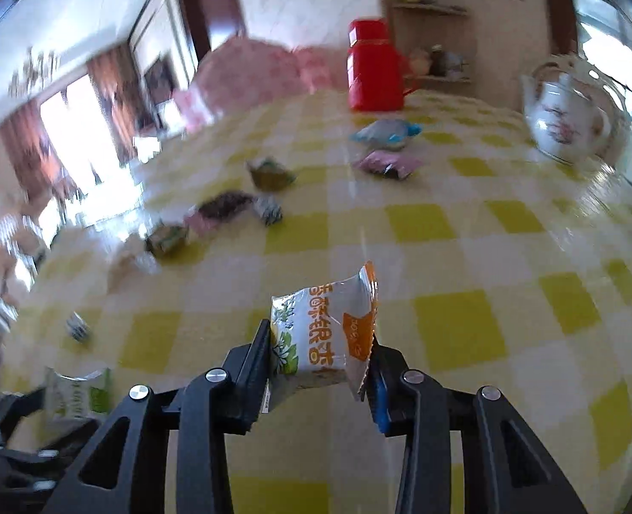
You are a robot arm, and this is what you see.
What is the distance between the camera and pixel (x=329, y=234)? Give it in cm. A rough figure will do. 23
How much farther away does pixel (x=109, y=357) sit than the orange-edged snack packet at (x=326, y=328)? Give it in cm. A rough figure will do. 7
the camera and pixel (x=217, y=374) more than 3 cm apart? Yes.
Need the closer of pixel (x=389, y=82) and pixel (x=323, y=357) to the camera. pixel (x=323, y=357)
